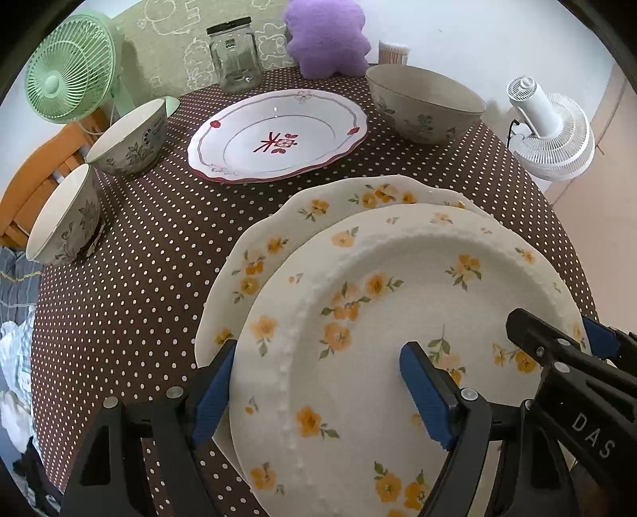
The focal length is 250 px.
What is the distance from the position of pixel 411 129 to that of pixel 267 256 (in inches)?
6.86

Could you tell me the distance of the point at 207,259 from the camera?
0.172 m

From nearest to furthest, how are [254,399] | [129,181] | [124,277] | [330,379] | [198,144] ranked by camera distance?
[254,399], [330,379], [124,277], [198,144], [129,181]

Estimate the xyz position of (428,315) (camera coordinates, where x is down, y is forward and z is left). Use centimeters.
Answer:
(2.2, 12.7, -6.0)

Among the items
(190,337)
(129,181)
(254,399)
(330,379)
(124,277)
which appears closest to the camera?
(254,399)

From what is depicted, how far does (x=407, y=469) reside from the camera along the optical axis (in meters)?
0.090

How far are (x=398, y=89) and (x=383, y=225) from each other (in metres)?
0.204

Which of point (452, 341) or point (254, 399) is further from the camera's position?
point (452, 341)

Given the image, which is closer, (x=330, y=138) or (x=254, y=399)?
(x=254, y=399)

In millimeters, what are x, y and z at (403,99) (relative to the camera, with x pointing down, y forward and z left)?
(-144, 153, -67)

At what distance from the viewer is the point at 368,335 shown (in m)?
0.123

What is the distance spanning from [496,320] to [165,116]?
0.368 meters

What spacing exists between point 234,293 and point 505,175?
302 millimetres

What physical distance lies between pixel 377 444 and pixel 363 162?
0.219 metres

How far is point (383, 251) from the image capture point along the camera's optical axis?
124 millimetres

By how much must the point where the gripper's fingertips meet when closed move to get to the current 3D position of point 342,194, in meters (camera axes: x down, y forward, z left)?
(-0.087, 0.020, -0.014)

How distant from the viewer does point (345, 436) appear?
97 mm

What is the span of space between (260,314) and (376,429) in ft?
0.263

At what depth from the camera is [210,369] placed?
0.283 feet

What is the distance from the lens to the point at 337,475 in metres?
0.083

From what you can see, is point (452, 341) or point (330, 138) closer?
point (452, 341)

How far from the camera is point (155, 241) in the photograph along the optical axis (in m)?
0.183

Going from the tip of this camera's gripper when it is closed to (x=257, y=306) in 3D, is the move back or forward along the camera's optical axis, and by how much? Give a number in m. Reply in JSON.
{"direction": "back", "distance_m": 0.020}

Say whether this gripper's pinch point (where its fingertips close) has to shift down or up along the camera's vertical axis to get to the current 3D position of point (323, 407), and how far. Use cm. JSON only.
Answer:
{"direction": "down", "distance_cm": 2.5}

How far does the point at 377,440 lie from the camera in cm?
9.8

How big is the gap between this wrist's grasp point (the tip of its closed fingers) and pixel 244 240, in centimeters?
7.0

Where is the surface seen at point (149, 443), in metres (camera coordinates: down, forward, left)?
(0.121, 0.113, 0.124)
